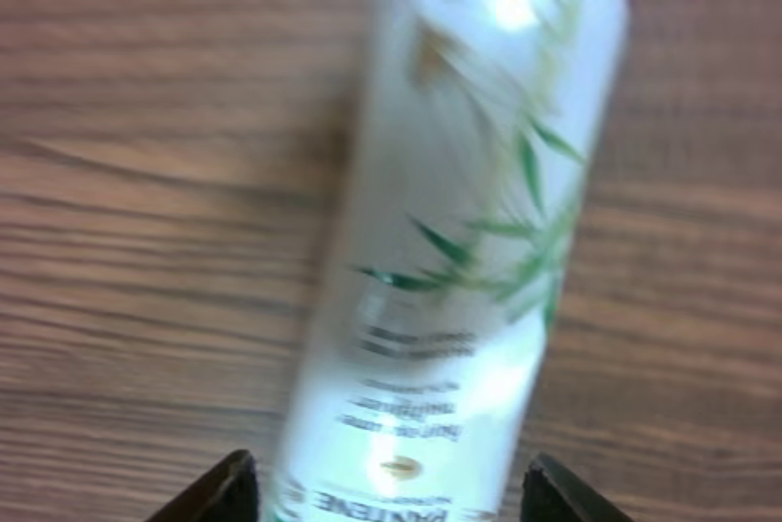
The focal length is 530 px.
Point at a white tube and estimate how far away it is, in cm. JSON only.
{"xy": [491, 67], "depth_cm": 8.7}
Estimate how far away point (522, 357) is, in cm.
11.9
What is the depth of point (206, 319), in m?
0.148
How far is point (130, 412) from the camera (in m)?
0.156
